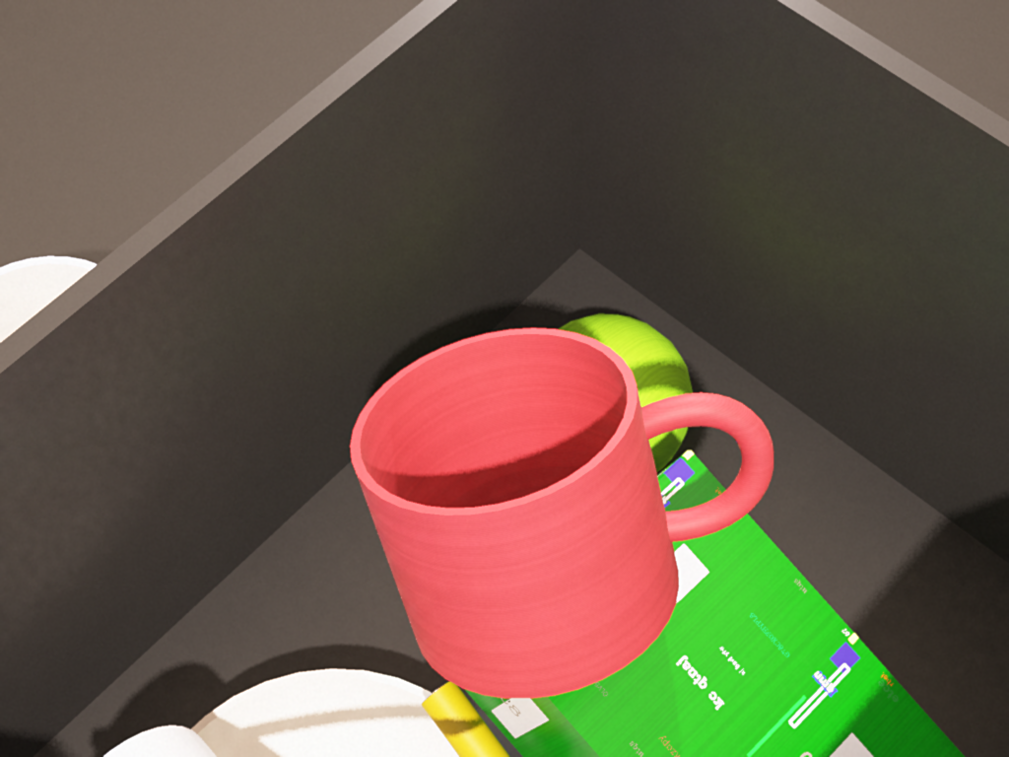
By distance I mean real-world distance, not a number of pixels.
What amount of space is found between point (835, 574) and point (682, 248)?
0.146 m

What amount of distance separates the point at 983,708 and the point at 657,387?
6.95 inches

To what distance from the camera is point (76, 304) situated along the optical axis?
0.505m

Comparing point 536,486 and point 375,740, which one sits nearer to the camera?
point 536,486

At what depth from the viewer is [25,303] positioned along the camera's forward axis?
67.4cm

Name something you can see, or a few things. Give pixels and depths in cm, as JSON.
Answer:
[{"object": "mug", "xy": [552, 549], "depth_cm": 49.5}]

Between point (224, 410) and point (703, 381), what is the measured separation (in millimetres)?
226

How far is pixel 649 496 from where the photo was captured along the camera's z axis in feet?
1.703

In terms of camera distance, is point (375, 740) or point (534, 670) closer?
point (534, 670)

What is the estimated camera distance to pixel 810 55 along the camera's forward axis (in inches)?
22.41

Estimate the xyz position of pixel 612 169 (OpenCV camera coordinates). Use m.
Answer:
(0.044, -0.086, 0.709)

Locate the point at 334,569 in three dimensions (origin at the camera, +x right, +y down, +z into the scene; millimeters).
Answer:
(-69, 77, 698)

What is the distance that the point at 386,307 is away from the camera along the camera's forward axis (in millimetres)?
660

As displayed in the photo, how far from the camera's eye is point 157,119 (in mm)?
821

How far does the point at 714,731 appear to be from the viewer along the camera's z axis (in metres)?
0.569

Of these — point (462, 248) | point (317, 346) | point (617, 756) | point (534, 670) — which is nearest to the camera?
point (534, 670)

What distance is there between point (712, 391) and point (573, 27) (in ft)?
0.589

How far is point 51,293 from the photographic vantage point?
67.4cm
